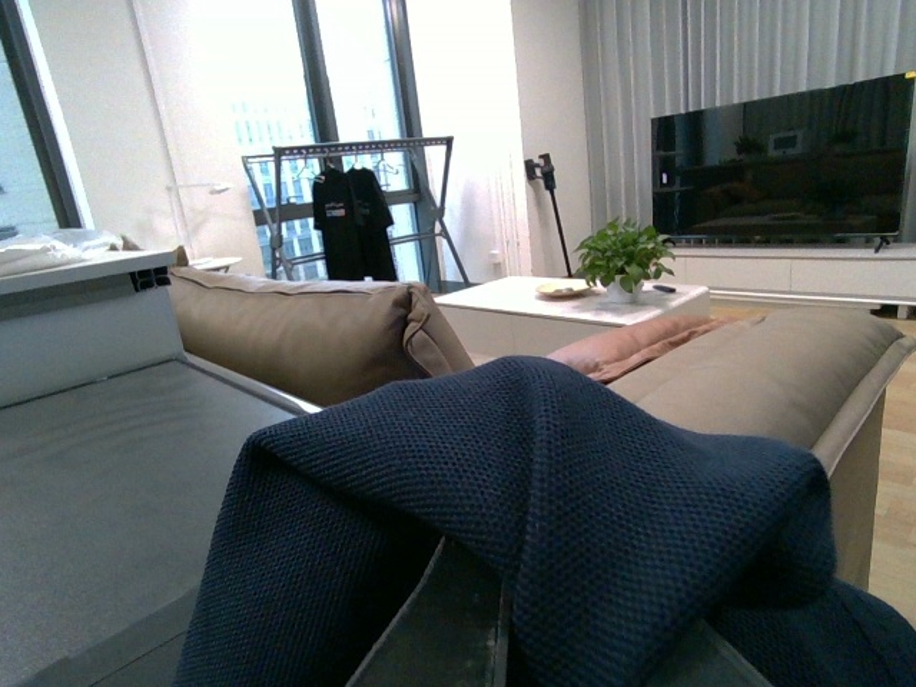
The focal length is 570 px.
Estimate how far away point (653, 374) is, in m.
0.868
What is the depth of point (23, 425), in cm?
47.2
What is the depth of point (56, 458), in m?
0.394
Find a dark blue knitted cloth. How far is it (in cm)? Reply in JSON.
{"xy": [624, 523], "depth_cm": 6.4}
